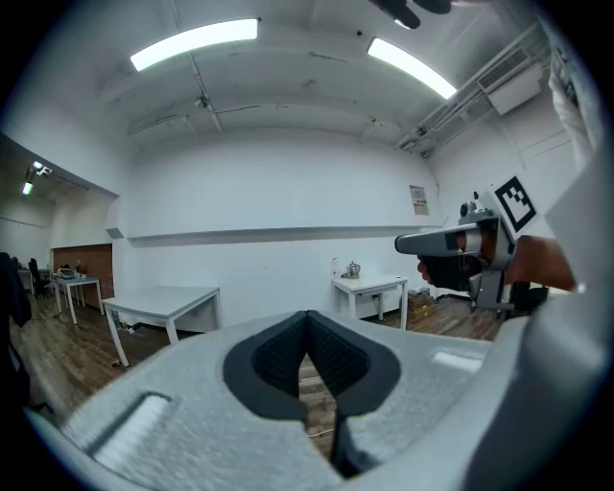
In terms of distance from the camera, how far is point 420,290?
199.9 cm

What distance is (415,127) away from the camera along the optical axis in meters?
1.643

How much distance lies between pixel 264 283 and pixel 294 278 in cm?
39.8

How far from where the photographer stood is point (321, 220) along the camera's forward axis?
1872 mm

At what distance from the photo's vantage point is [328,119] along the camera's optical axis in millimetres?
1774

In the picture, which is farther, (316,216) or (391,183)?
(391,183)

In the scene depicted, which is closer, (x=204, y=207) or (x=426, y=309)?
(x=204, y=207)

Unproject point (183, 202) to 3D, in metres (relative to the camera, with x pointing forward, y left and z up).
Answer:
(1.563, 1.645, 0.537)

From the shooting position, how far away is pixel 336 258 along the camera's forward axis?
2.011 metres

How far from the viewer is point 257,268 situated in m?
1.826

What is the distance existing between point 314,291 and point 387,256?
1296 millimetres

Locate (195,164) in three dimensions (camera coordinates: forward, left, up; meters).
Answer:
(1.615, 1.587, 1.119)

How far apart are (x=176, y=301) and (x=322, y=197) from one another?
6.726ft

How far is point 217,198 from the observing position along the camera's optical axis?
1653 mm

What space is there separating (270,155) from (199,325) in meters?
2.606

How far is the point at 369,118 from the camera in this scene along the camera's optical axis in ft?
5.455

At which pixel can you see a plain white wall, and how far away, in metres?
[287,191], 1.821 metres

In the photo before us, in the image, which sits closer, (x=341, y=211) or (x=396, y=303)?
(x=341, y=211)
